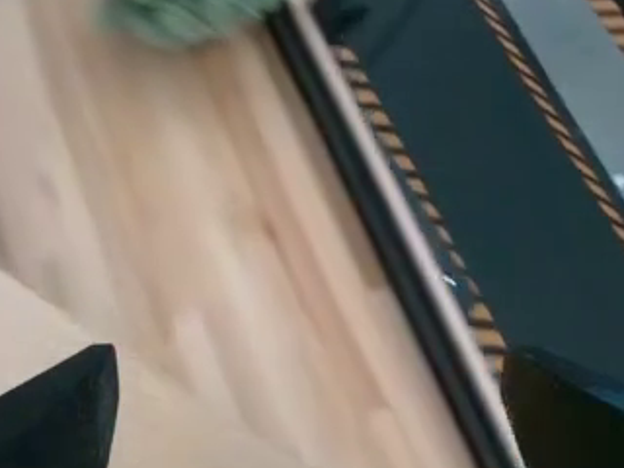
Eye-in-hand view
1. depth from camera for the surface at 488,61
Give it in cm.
I'd say 168.2 cm.
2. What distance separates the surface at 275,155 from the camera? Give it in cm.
47.7 cm from the camera.
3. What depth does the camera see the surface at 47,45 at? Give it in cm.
Approximately 46.9 cm.
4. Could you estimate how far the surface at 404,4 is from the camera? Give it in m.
Its depth is about 1.699 m.
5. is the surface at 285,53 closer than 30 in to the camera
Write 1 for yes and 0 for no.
1
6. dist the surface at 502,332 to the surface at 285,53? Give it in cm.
Around 102.6 cm.
